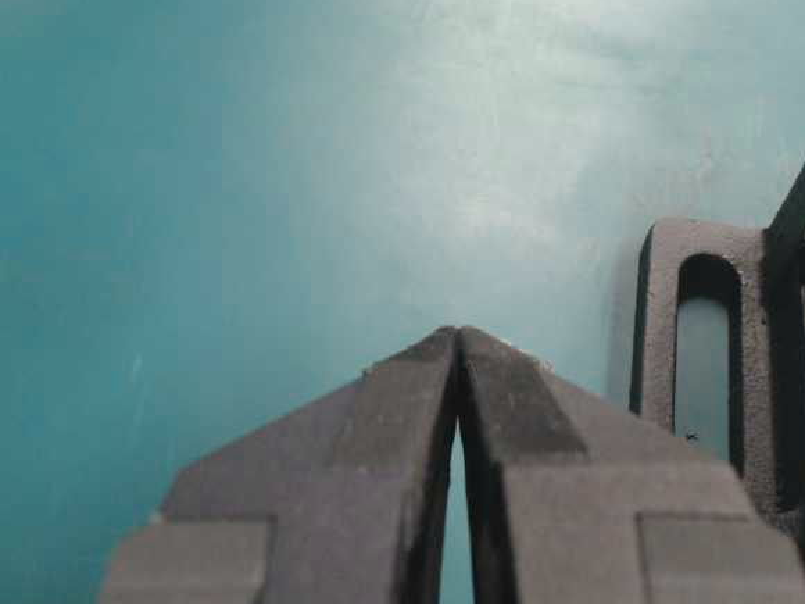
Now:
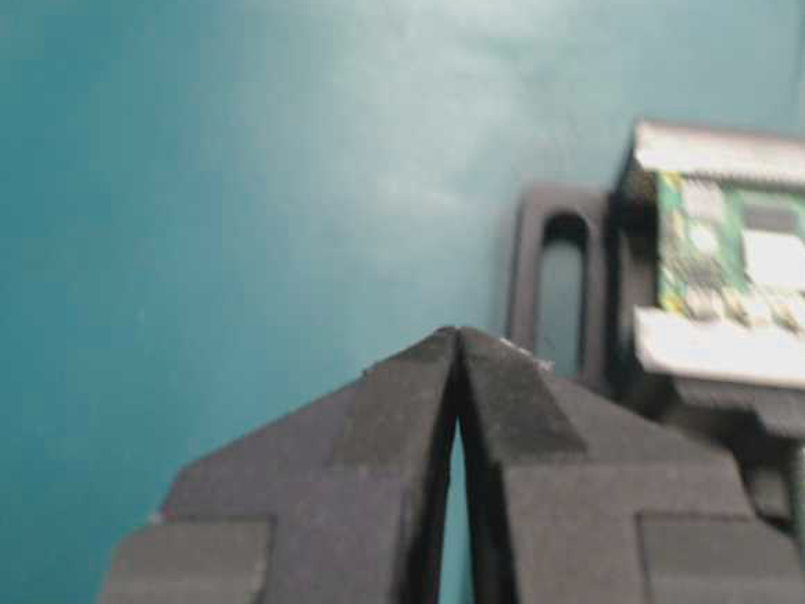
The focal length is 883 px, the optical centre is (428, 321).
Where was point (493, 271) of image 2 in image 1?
[607, 330]
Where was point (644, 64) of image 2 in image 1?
[796, 81]
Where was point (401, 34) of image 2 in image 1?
[490, 30]
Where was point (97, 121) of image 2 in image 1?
[101, 111]
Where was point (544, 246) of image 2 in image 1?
[679, 301]
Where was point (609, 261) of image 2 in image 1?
[775, 326]
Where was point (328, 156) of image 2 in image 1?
[391, 169]
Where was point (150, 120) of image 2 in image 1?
[168, 113]
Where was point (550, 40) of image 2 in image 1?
[675, 48]
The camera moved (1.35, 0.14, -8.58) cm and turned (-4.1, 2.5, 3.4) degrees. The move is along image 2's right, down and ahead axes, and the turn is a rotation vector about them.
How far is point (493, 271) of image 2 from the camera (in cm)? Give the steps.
In image 1: (607, 330)
Lens distortion: small
With the camera's turn undone = (607, 330) rotated by (4.1, -2.5, -3.4) degrees = (566, 258)
Parallax in x = 566 - 493 = 73 px
Pixels from centre = 566 - 428 = 138 px
Depth = (focal length · move right - pixels from centre · move ahead) / parallax = (883 · 1.35 - 138 · (-8.58)) / 73 = (1192.05 - (-1184.04)) / 73 = 2376.09 / 73 = 32.5 cm
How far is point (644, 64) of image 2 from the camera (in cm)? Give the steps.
In image 1: (796, 81)
Lens distortion: small
With the camera's turn undone = (796, 81) rotated by (4.1, -2.5, -3.4) degrees = (743, -4)
Parallax in x = 743 - 644 = 99 px
Pixels from centre = 743 - 428 = 315 px
Depth = (focal length · move right - pixels from centre · move ahead) / parallax = (883 · 1.35 - 315 · (-8.58)) / 99 = (1192.05 - (-2702.7)) / 99 = 3894.75 / 99 = 39.3 cm
